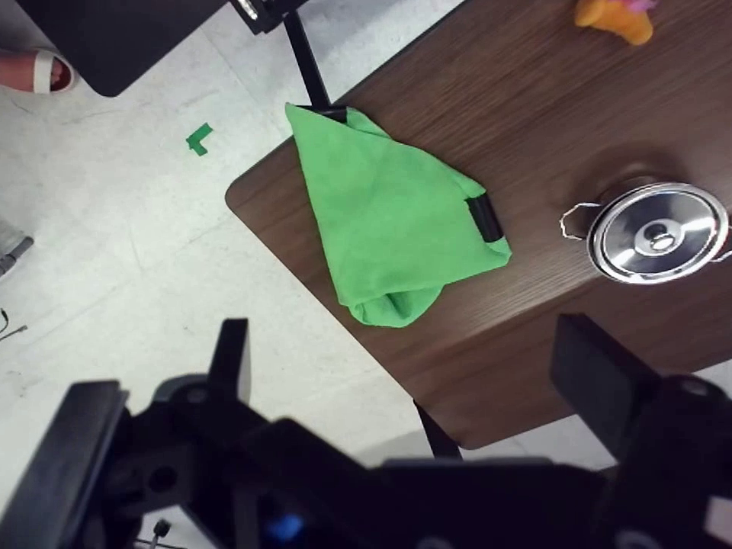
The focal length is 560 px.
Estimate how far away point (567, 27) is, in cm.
41.7
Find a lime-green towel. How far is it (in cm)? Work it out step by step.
Location: (394, 221)
Opposite edges: (316, 224), (472, 179)
Size in the image = √((472 - 316)² + (224 - 179)²) = 162 px
True size ≈ 15.1 cm
Depth = focal length · true size / size in the image = 560 · 15.1 / 162 = 52.2 cm
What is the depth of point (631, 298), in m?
0.543
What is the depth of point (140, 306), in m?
1.710
